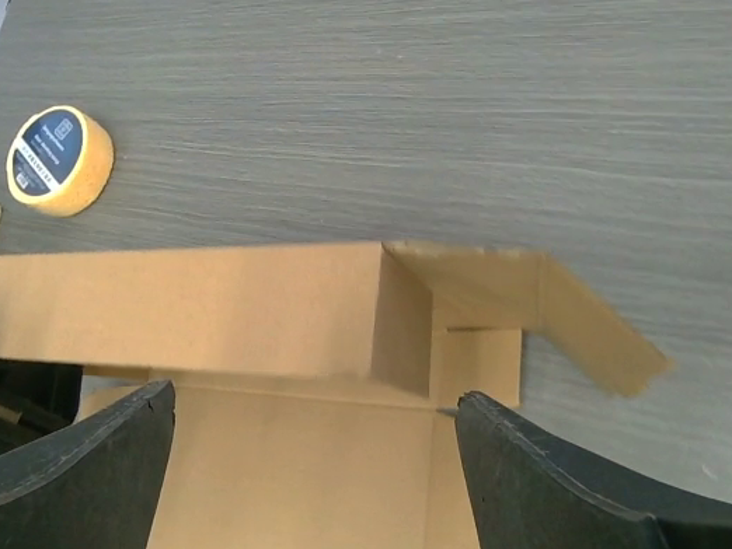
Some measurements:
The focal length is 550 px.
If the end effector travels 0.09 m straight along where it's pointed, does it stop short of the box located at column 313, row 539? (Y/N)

N.

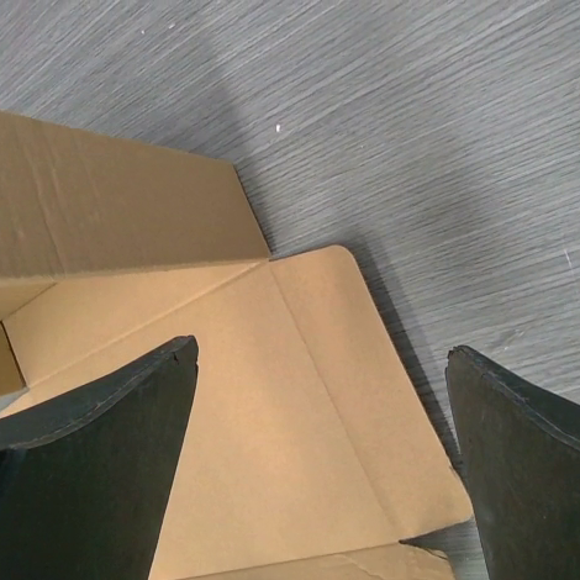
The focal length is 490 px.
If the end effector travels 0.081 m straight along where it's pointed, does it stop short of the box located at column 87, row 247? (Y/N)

N.

